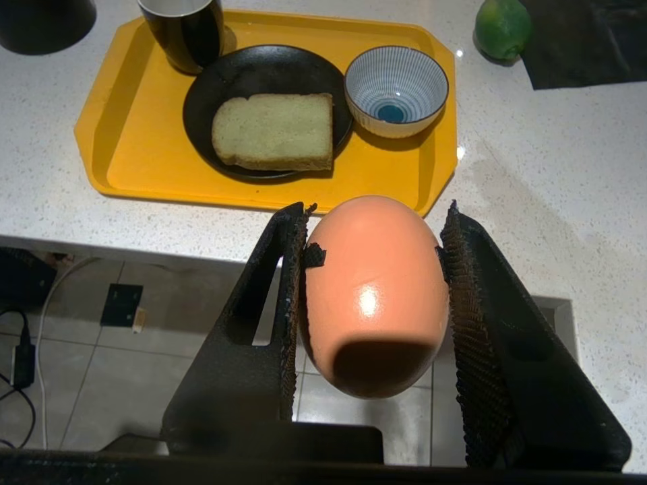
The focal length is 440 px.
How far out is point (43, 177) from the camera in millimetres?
504

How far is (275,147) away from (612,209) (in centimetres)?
38.8

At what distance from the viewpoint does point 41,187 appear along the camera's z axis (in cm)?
49.8

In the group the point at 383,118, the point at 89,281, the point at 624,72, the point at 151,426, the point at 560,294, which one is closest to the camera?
the point at 560,294

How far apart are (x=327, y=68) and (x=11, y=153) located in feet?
1.277

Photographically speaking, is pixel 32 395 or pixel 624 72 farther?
pixel 32 395

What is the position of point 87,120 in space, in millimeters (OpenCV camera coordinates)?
(-268, -139, 501)

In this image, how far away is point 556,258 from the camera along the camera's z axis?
46.2cm

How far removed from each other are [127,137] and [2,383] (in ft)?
3.532

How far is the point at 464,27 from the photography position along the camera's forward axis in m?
0.604

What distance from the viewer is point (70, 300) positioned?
131.4cm

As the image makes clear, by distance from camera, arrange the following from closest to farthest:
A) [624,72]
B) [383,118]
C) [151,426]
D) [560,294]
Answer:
1. [560,294]
2. [383,118]
3. [624,72]
4. [151,426]

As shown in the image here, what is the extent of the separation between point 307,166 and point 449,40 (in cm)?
29.7

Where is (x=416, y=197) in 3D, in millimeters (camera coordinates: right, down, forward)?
(105, -51, 490)

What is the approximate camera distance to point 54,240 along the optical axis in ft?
1.547

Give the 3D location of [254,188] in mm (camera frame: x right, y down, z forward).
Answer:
(-77, -62, 496)

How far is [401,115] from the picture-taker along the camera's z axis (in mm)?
505

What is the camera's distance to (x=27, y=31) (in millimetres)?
551

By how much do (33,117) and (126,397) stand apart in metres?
0.895

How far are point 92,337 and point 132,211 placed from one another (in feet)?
3.133

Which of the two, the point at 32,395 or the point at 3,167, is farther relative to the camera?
the point at 32,395

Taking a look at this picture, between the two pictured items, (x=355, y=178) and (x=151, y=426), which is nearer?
(x=355, y=178)

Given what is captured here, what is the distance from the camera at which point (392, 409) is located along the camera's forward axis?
118.3 centimetres
